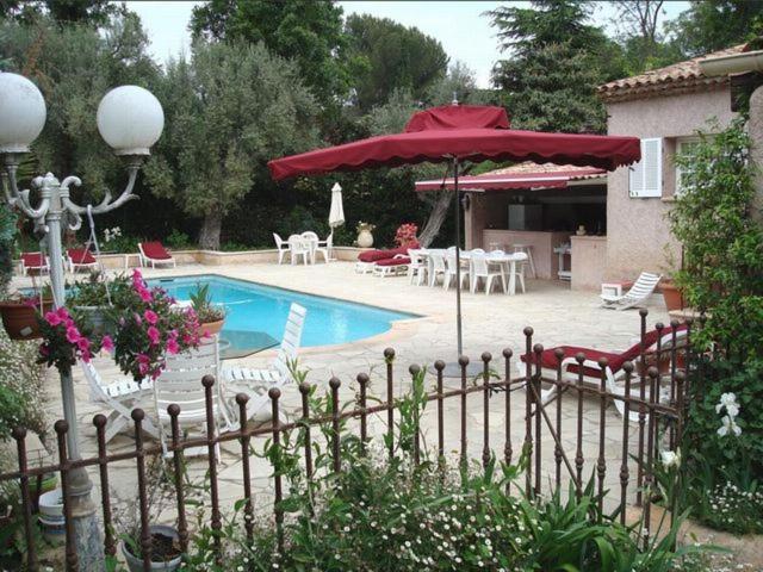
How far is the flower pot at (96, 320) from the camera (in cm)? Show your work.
Edges: (74, 307), (114, 333)
True span ≈ 19.6 cm
Span in pixels = sqrt((114 - 74)^2 + (333 - 307)^2) = 48 px
Focal length ≈ 740 px
Depth = focal length * true span / span in pixels = 740 * 19.6 / 48 = 302.2 cm
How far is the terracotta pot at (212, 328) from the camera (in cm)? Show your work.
Edges: (200, 329), (223, 325)
True span ≈ 21.0 cm
Span in pixels = sqrt((223 - 200)^2 + (329 - 325)^2) = 23 px
Depth = focal length * true span / span in pixels = 740 * 21.0 / 23 = 675.7 cm
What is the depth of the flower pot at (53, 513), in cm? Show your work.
Edges: (50, 490), (54, 545)
True span ≈ 27.0 cm
Span in pixels = sqrt((54 - 50)^2 + (545 - 490)^2) = 55 px
Depth = focal length * true span / span in pixels = 740 * 27.0 / 55 = 363.3 cm
